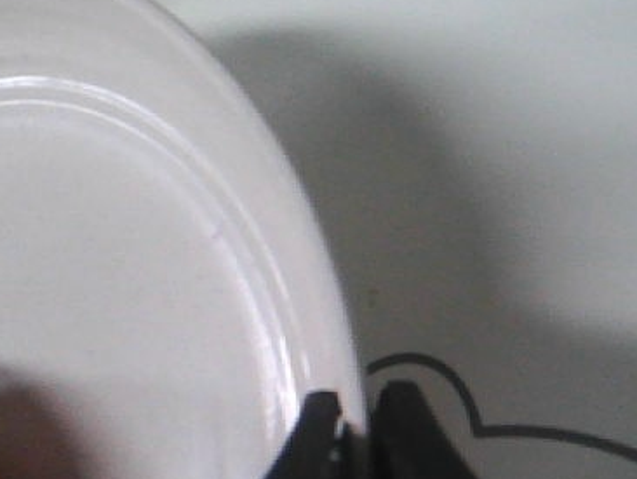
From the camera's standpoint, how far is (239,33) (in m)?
0.242

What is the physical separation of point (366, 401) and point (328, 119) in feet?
0.405

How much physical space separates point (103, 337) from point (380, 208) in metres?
0.076

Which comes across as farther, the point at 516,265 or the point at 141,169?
the point at 516,265

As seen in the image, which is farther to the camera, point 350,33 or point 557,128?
point 350,33

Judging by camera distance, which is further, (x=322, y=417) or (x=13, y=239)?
(x=13, y=239)

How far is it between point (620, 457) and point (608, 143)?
0.067 metres

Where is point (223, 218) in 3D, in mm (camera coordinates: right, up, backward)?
(-17, 4, -151)

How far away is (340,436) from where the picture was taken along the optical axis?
0.324 feet

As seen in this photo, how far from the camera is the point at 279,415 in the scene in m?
0.142

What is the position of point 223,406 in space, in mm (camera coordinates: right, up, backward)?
(-16, -28, -148)

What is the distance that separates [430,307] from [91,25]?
0.305 feet

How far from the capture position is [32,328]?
0.167 m

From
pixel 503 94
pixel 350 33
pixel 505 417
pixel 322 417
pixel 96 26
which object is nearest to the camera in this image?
pixel 322 417

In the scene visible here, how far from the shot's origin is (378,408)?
0.346ft

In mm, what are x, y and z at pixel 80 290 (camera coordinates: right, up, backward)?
(-44, -9, -163)

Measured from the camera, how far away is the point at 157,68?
0.153 metres

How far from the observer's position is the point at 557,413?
0.175 m

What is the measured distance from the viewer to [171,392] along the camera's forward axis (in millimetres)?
152

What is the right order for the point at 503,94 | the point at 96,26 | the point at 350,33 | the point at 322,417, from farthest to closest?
the point at 350,33 > the point at 503,94 > the point at 96,26 > the point at 322,417

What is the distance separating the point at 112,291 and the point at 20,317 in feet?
0.070

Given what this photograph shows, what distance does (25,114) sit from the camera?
174 millimetres

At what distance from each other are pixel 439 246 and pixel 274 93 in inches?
2.60
